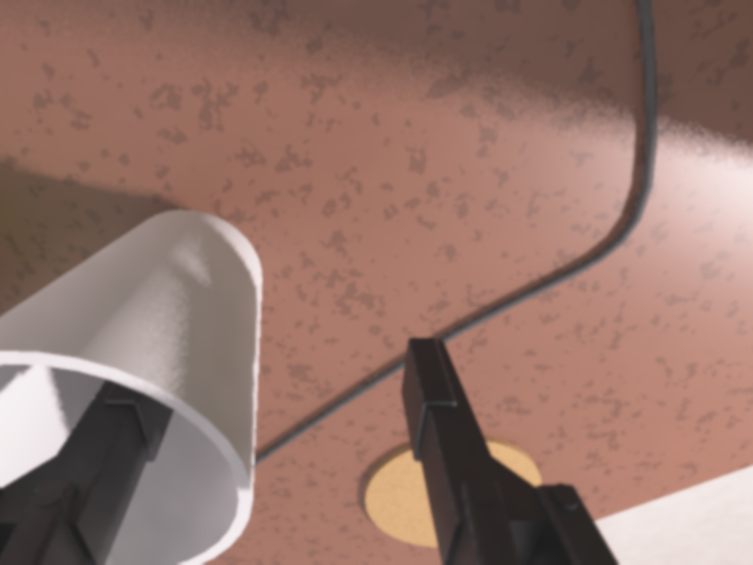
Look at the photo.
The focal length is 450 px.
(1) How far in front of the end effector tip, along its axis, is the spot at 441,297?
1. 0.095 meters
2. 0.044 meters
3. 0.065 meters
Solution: 3
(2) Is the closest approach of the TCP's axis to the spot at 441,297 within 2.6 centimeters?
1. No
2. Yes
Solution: 1
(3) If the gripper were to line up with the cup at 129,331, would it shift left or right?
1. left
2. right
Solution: 1
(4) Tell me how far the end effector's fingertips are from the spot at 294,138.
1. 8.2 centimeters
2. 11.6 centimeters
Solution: 1
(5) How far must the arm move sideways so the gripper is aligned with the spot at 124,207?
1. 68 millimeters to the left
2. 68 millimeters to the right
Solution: 1
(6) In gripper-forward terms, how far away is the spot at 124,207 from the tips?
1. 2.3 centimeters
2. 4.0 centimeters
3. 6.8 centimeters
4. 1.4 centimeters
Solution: 3
